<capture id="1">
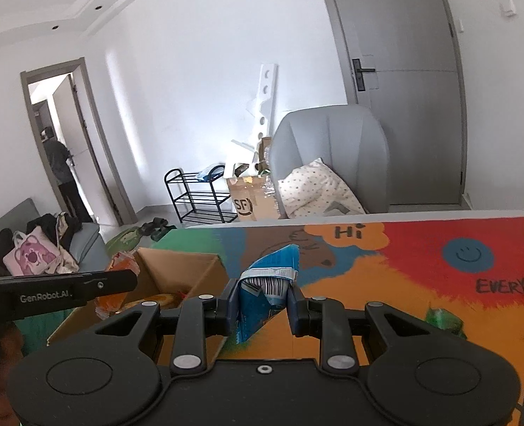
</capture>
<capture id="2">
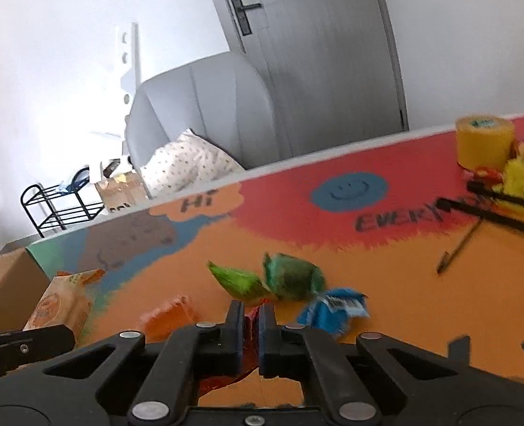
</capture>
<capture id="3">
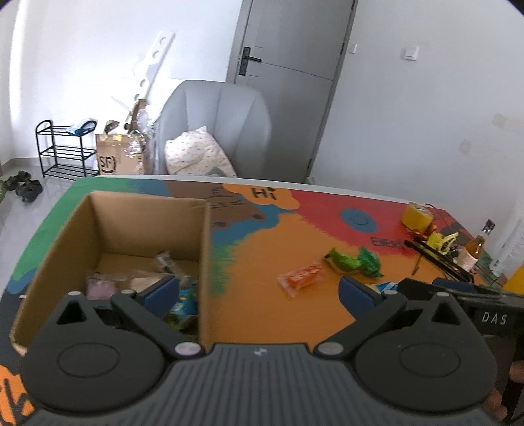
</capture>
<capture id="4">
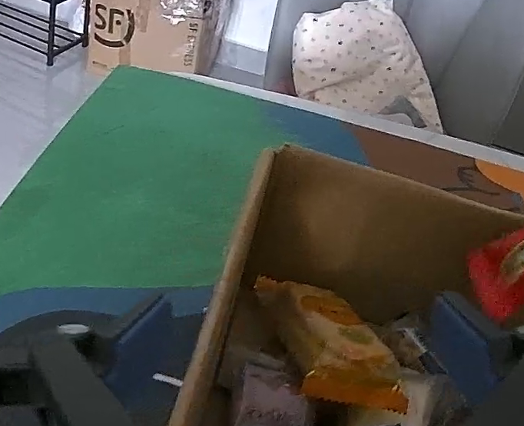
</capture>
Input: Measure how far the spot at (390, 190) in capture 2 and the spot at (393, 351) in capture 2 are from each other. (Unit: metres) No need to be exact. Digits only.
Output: 0.3
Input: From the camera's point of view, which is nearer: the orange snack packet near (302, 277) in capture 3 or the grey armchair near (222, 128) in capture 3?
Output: orange snack packet
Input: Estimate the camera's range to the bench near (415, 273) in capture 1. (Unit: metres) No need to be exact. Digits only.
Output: 0.3
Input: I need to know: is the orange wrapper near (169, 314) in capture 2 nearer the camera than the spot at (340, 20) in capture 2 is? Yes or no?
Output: Yes.
